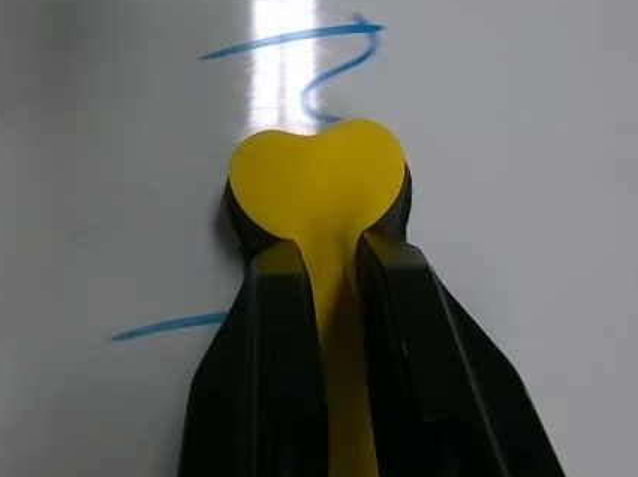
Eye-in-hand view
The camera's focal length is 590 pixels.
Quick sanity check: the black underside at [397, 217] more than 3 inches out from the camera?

Yes

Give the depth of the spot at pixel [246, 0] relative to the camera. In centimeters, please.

About 12.1 centimeters

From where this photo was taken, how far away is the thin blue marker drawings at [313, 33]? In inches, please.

About 4.9 inches

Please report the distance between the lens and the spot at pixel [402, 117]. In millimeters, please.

About 128 millimeters

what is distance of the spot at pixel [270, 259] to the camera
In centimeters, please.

About 8.9 centimeters

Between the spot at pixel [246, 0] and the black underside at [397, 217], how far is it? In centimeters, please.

About 5.6 centimeters

